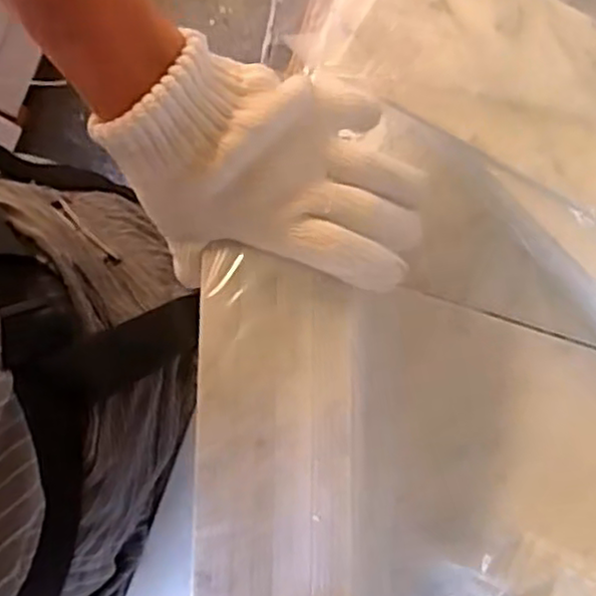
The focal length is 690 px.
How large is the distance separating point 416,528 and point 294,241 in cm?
20.6

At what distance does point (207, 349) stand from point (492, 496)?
0.200 meters

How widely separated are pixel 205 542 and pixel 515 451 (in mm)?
196

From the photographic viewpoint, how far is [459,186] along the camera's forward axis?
0.451 meters

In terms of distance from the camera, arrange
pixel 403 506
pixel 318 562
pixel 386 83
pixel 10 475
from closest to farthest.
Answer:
pixel 10 475 → pixel 318 562 → pixel 386 83 → pixel 403 506

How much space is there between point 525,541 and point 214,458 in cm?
19.1

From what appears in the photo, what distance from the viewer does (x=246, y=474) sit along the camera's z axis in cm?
35.3

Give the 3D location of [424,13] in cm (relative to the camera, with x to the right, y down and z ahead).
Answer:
(7.3, -16.5, 38.7)

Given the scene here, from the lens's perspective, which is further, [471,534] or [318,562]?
[471,534]

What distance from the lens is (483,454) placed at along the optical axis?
433 millimetres

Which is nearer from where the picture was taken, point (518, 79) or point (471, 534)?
point (518, 79)

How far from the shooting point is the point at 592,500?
0.417 metres

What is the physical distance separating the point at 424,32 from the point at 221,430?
24.6 centimetres

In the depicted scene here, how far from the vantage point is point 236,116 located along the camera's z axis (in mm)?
319

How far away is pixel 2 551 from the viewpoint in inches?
10.72

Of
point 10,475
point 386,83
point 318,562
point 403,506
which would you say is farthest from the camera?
point 403,506

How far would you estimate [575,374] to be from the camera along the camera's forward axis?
43.3 centimetres

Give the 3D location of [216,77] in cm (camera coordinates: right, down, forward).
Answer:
(-3.7, -10.0, 31.5)

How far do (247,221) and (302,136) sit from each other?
1.92 inches

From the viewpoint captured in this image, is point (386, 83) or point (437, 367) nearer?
point (386, 83)

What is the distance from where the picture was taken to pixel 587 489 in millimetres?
419

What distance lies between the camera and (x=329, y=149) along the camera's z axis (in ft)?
1.099

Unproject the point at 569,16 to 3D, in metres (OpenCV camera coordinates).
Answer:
(0.156, -0.162, 0.375)
